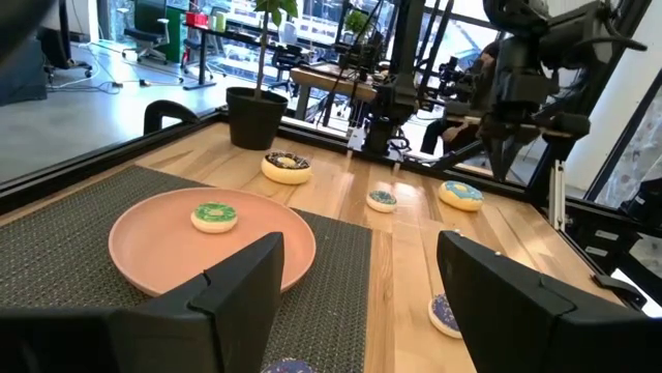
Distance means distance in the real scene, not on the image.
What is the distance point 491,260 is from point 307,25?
3.733 m

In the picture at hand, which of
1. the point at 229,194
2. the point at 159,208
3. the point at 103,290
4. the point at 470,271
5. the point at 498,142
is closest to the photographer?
the point at 470,271

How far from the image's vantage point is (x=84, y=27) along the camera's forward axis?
406.4 centimetres

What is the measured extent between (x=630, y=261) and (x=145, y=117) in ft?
3.515

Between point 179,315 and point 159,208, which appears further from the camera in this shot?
point 159,208

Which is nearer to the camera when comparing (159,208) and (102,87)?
(159,208)

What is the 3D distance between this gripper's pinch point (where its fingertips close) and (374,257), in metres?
0.313

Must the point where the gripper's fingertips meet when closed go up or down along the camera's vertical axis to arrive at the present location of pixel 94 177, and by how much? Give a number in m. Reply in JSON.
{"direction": "up", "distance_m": 0.035}

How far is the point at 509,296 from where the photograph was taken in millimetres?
70

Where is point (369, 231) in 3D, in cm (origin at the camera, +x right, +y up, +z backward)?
(5.0, -5.7, -46.7)

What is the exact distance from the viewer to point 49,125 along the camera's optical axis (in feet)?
8.595

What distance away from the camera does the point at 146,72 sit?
4.376 metres

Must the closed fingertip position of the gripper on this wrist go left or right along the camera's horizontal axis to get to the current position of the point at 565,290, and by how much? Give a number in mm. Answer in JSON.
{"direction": "right", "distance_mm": 36}

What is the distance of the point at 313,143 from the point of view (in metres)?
0.759

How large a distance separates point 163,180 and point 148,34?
470.4cm

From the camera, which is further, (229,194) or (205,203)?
(229,194)

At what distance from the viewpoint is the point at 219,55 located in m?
4.087

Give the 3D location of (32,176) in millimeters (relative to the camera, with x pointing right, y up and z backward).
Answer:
(-336, 15, -370)

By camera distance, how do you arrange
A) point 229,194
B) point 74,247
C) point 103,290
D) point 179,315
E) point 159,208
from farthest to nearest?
point 229,194
point 159,208
point 74,247
point 103,290
point 179,315

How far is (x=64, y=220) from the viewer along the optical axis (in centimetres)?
34.1

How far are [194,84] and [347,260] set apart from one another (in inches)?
170.31

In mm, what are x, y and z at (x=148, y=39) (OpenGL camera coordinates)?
(-2350, 1908, -4216)

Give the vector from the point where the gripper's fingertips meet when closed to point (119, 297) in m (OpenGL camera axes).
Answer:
(-0.185, -0.069, -0.162)

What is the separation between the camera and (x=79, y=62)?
3661 mm

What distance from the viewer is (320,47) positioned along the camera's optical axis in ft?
11.020

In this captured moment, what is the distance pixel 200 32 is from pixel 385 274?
4136mm

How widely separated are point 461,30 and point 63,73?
4099mm
